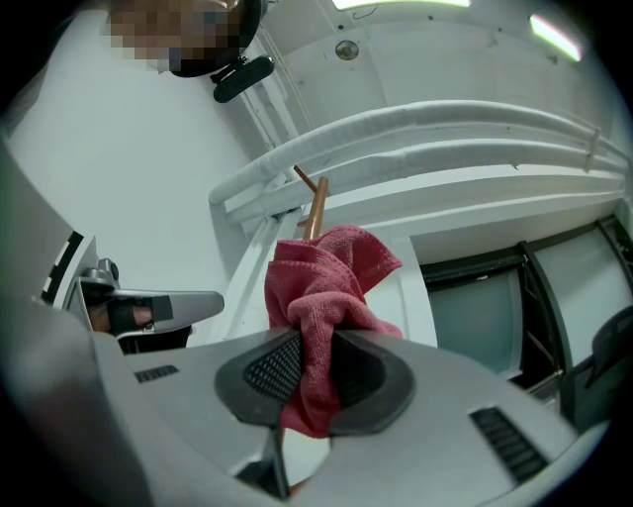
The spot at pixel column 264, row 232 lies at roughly 792 mm from the camera.
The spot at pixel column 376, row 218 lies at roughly 815 mm from the camera.
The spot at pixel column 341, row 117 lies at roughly 1228 mm from the camera.
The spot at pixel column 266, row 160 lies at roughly 620 mm from the camera.
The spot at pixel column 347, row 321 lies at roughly 95 mm from the camera.
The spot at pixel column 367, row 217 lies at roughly 840 mm from the camera.
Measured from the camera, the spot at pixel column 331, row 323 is 92 mm away.
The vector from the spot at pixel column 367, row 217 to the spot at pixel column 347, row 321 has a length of 833 mm.
